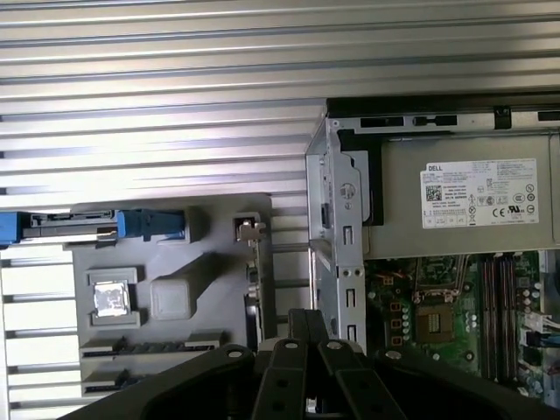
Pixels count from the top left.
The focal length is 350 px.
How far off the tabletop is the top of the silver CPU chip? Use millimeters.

19 millimetres.

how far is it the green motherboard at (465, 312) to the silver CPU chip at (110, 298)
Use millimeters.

379 millimetres.

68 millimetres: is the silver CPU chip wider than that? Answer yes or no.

No.

